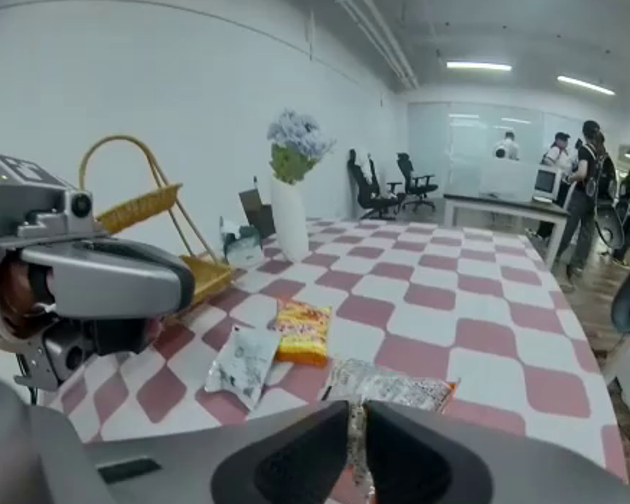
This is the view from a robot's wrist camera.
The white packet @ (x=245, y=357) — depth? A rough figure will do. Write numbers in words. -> Two hundred fifty-one millimetres.
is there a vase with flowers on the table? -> yes, there's a white vase holding pale blue flowers on the table.
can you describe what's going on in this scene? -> a robot gripper is over a table with a pink and white checkered covering, with a few packets, a wicker basket and a vase of flowers on it. another robot arm or gripper is at the left. in the background there are black office chairs, a second table and several people standing around.
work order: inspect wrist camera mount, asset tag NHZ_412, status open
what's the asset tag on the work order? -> it's NHZ_412
